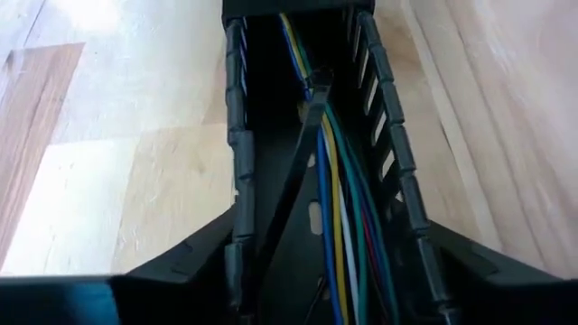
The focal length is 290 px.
Q: How far off is the surface at (407, 287) from whoever took this picture, in centimeters?
A: about 8.5 centimetres
Q: Give the depth of the surface at (191, 123) relative to the camera. Answer in centimeters.
A: about 13.7 centimetres
Q: Report the point-to-point distance between the surface at (59, 238) and the surface at (118, 197). Answer in centimeters.
A: about 2.8 centimetres
Q: Given the surface at (61, 36) and the surface at (118, 197), return the one closer to the camera.
A: the surface at (118, 197)
Q: Work out how far the surface at (59, 238) is from the camera's viewpoint. Answer in centimeters.
A: about 12.1 centimetres
